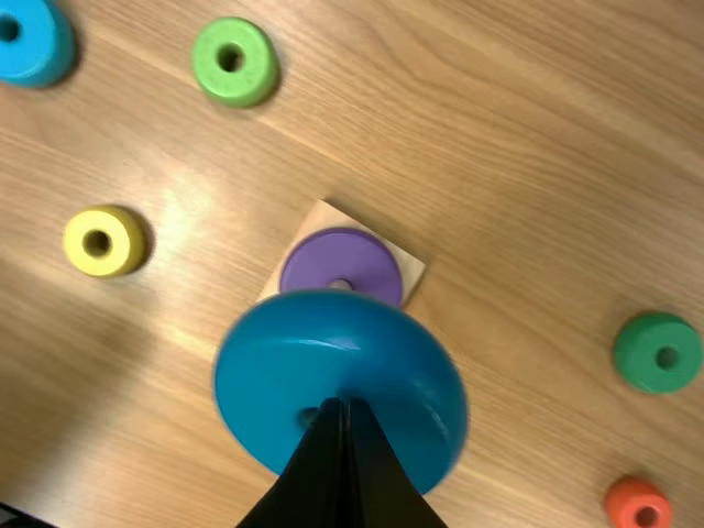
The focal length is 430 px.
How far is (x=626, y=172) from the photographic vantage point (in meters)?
0.294

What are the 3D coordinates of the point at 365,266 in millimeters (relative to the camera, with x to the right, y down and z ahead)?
(13, 0, 261)

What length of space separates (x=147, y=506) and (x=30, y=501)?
88 millimetres

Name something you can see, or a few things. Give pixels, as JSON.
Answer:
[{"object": "dark blue ring", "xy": [254, 370]}, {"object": "purple ring", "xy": [356, 259]}]

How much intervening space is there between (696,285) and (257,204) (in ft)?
1.050

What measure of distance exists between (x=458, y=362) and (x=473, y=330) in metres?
0.026

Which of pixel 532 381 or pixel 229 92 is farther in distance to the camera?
pixel 532 381

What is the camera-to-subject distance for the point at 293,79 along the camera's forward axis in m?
0.283

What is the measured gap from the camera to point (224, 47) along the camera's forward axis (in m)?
0.263

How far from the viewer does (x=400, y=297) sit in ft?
0.871

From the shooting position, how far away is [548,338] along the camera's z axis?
1.016ft

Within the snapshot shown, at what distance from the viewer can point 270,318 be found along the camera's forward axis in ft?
0.321

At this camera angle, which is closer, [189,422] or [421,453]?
[421,453]

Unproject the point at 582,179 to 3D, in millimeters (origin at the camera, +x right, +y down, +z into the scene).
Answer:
(165, -60, 294)

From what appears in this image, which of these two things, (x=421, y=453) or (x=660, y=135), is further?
(x=660, y=135)

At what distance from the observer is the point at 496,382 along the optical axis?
31.4cm

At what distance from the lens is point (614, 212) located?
298 millimetres

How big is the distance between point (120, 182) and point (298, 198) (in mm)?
122
